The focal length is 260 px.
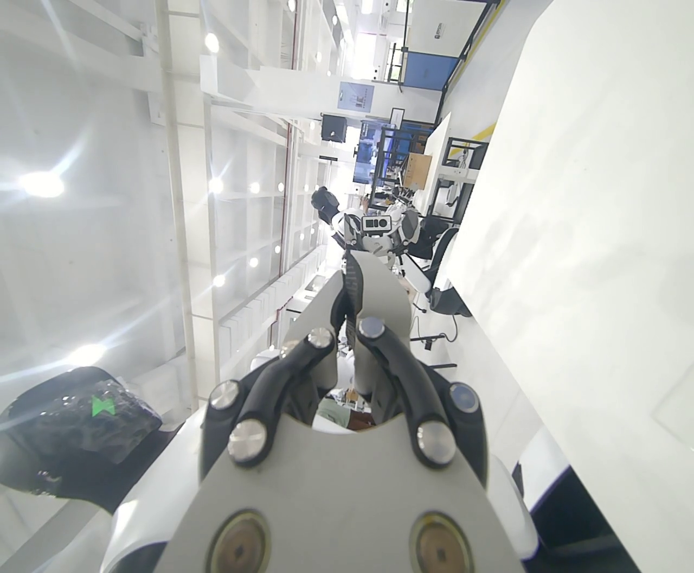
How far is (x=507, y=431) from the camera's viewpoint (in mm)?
1377

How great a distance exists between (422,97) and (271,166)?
3.035m

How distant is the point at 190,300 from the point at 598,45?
183.97 inches

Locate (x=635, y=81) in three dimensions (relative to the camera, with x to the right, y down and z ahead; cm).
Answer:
(29.1, -19.7, 24.9)

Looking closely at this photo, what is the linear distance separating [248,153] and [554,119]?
487.9 centimetres

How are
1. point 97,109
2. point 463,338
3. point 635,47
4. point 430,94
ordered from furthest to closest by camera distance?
point 430,94 > point 97,109 > point 463,338 > point 635,47

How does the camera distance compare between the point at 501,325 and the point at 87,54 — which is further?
the point at 87,54

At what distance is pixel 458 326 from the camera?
2.288m

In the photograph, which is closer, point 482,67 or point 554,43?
point 554,43

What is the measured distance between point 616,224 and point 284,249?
580.9 centimetres

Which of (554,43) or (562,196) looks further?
(554,43)

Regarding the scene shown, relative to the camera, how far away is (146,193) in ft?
9.933

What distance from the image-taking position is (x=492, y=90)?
225.3 centimetres

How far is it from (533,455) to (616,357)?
0.697 meters

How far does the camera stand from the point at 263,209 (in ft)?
16.182

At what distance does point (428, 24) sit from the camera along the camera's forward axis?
2979 mm

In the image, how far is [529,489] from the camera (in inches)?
25.68

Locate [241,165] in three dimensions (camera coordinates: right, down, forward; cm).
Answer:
(-192.9, -189.6, 423.8)

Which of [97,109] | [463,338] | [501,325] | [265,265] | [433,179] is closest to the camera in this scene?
[501,325]

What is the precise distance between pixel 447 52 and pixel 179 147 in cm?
384.0

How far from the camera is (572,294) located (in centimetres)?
27.8

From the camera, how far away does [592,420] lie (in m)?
0.224

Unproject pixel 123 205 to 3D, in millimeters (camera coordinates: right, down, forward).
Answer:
(-2703, -800, 2848)
